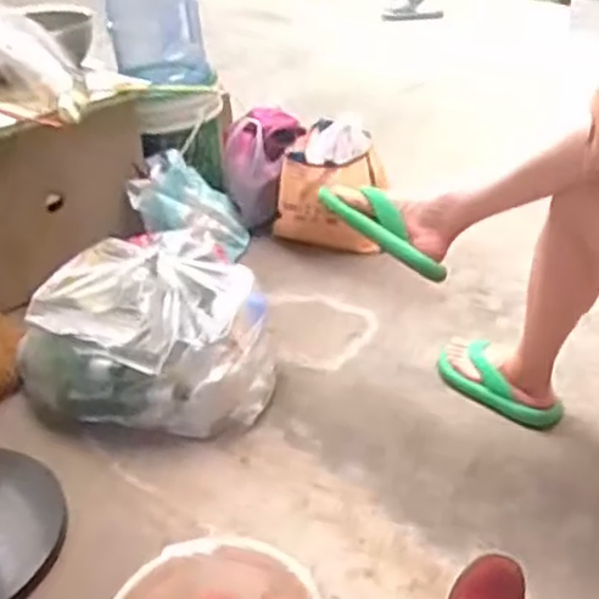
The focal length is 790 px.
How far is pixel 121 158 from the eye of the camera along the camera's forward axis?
193.3cm

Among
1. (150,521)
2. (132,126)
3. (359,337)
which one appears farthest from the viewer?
(132,126)

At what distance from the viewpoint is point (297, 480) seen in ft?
4.374

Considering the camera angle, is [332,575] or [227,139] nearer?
[332,575]

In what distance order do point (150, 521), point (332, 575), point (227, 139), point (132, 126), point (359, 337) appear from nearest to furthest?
point (332, 575)
point (150, 521)
point (359, 337)
point (132, 126)
point (227, 139)

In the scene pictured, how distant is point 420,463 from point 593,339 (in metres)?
0.522

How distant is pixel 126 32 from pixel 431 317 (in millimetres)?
996

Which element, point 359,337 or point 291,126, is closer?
point 359,337

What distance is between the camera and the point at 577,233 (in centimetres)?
118.2

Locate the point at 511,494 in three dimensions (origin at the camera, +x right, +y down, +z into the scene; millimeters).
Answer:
(348, 321, 1270)

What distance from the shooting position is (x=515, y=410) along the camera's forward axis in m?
1.397

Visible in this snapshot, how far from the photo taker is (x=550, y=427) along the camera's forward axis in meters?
1.376

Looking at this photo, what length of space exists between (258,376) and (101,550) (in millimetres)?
411

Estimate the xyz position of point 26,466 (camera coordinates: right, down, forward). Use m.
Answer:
(-0.476, 0.293, 1.381)

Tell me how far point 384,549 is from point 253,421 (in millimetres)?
394

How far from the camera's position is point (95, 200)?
190.4cm

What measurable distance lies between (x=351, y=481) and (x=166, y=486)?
316 millimetres

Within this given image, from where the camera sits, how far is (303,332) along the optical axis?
166.2 cm

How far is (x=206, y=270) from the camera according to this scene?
4.910ft

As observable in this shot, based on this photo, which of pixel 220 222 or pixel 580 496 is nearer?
pixel 580 496

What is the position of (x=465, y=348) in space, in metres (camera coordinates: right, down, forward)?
(0.327, 0.097, 1.533)

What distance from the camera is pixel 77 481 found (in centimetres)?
136.7

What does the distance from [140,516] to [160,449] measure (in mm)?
140
